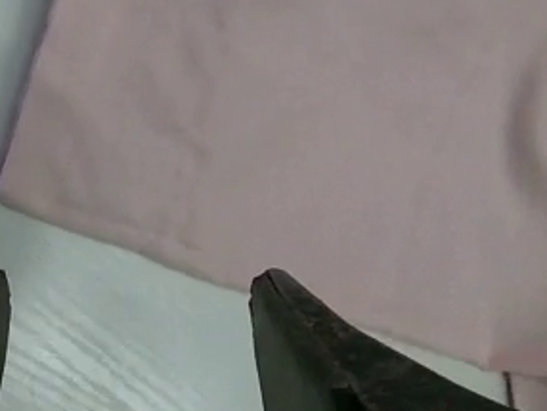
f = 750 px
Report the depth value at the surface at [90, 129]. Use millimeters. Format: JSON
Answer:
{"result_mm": 187}
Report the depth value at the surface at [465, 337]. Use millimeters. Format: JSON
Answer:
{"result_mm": 288}
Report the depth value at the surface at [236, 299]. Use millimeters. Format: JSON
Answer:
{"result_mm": 217}
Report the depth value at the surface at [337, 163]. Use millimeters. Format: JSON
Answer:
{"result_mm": 245}
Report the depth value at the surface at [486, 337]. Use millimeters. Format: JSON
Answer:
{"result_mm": 297}
